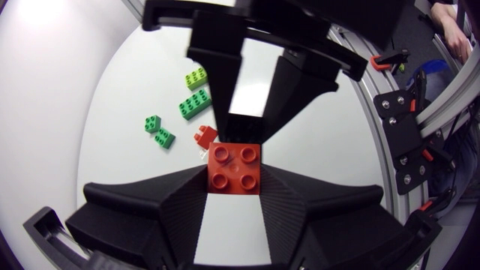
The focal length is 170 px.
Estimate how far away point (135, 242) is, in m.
0.027
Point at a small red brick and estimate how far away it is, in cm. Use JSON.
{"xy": [204, 135], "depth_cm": 24.3}
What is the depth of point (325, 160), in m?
0.228
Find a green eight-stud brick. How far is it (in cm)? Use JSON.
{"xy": [194, 104], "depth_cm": 32.1}
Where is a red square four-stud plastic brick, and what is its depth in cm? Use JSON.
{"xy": [233, 165], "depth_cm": 10.0}
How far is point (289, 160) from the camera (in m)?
0.247
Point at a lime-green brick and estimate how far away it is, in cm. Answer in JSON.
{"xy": [196, 77], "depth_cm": 34.5}
